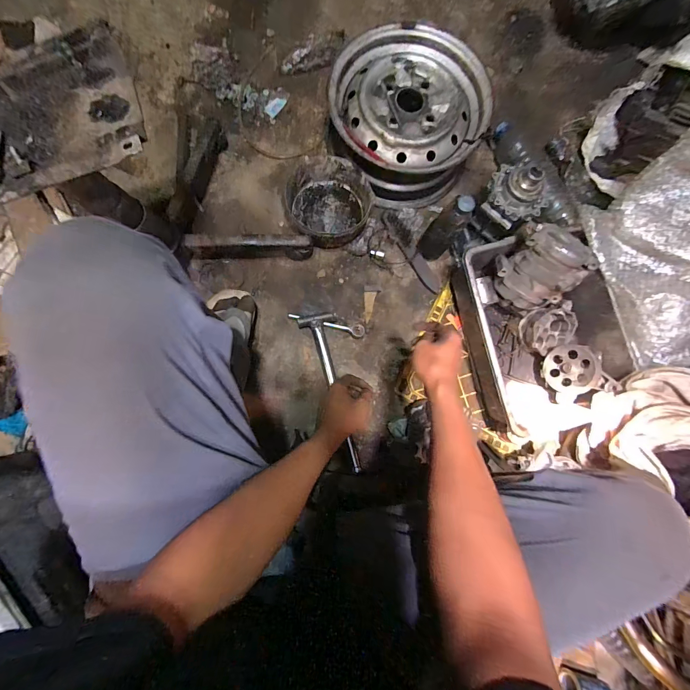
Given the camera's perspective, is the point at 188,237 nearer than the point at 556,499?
No

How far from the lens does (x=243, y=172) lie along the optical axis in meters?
0.865

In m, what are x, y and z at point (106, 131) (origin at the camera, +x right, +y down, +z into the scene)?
(-0.289, -0.258, 0.422)

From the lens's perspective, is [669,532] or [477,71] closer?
[669,532]

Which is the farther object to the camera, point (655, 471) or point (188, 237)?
point (188, 237)

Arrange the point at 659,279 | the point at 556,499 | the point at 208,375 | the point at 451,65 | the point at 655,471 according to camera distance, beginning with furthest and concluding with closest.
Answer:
1. the point at 451,65
2. the point at 659,279
3. the point at 655,471
4. the point at 556,499
5. the point at 208,375

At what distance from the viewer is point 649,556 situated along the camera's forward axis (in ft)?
1.100

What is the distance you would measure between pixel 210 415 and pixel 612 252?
816 millimetres

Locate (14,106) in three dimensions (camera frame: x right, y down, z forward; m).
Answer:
(-0.400, -0.289, 0.423)

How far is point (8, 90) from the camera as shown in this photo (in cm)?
41.9

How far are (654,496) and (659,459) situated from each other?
35.1 cm

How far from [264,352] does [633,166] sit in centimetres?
93.6

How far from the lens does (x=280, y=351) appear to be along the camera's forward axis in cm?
81.2

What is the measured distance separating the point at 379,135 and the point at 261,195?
0.317 meters

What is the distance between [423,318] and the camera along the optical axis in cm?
85.1

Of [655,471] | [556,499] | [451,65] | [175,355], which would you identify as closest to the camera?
[175,355]

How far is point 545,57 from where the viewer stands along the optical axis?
882 mm

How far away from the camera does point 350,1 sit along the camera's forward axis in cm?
93.4

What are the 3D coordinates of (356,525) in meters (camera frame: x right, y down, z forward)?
(0.014, 0.215, 0.417)

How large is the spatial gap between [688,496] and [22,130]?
1.117 metres

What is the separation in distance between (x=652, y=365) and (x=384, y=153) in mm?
696

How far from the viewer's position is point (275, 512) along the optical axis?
0.385 metres

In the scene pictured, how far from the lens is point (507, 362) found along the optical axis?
31.99 inches
